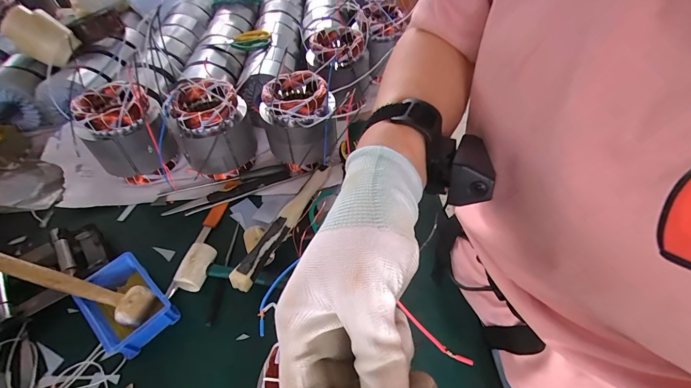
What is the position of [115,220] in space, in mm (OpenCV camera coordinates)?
(-476, 54, 665)

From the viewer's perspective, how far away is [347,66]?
0.77 meters

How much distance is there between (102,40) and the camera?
36.03 inches

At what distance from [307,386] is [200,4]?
1.31m

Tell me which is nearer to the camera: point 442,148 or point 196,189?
point 442,148

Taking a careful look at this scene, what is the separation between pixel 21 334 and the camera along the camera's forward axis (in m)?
0.51

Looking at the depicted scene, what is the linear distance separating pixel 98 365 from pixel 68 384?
4.1 centimetres

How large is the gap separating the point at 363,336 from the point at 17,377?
2.216ft

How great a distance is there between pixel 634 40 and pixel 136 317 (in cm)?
63.5

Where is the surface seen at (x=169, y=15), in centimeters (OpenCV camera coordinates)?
(-59.8, -60.6, 108.9)

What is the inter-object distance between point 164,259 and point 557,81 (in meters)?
0.66

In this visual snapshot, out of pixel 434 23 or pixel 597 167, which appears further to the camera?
pixel 434 23

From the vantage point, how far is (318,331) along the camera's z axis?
0.504ft

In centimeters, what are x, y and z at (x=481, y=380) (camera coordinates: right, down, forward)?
(20.5, 28.2, 48.5)

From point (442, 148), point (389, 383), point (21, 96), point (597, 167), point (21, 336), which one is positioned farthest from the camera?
point (21, 96)

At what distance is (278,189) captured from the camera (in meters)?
0.70

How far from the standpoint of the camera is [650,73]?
0.15 m

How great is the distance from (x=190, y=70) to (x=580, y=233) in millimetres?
843

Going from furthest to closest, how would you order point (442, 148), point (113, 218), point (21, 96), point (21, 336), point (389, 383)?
point (21, 96) > point (113, 218) > point (21, 336) > point (442, 148) > point (389, 383)

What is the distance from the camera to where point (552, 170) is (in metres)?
0.21

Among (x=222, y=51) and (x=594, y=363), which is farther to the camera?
(x=222, y=51)

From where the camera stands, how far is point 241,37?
887mm

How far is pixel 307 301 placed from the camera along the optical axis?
156 mm
